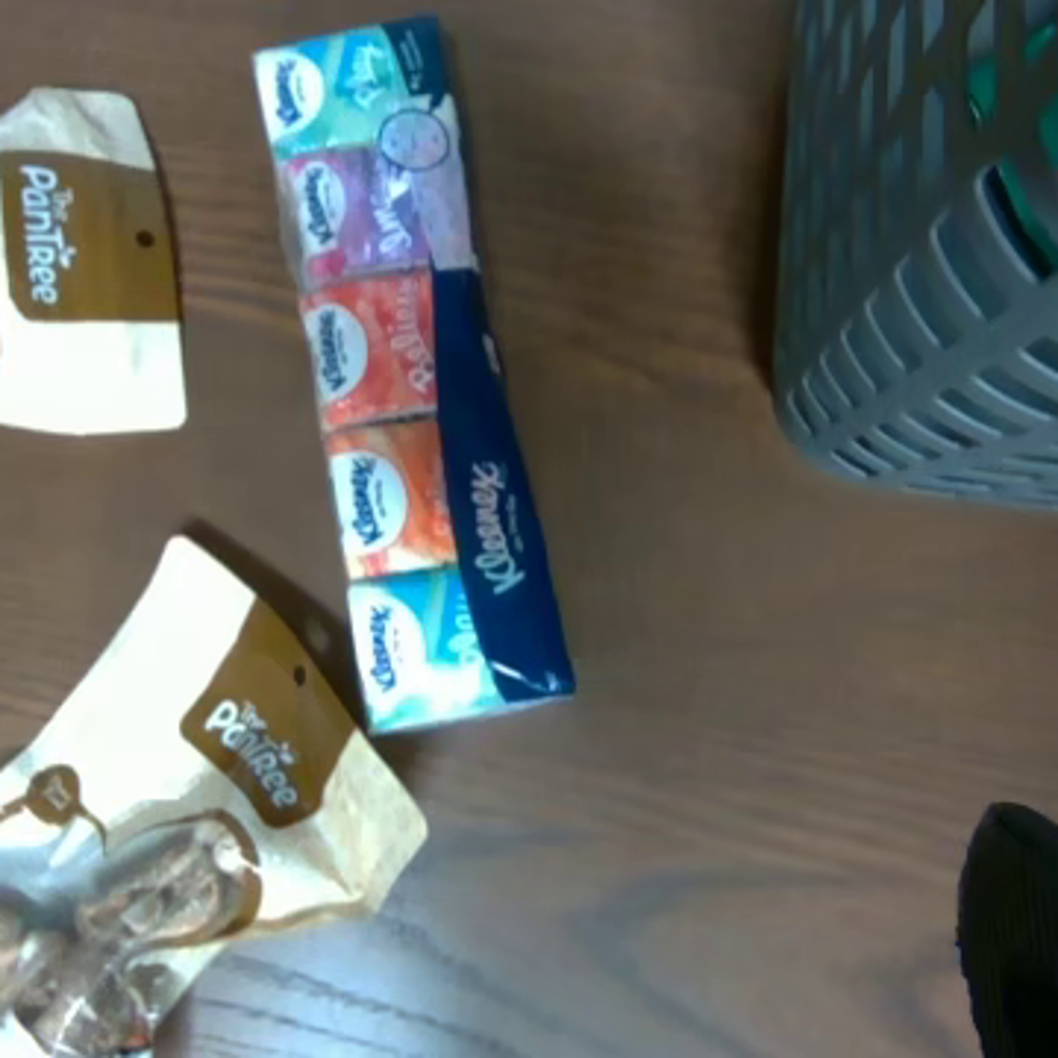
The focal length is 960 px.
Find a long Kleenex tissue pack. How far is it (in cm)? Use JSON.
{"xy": [454, 606], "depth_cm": 32.6}
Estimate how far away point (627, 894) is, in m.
0.366
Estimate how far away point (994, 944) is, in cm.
8.3
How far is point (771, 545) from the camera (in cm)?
38.5
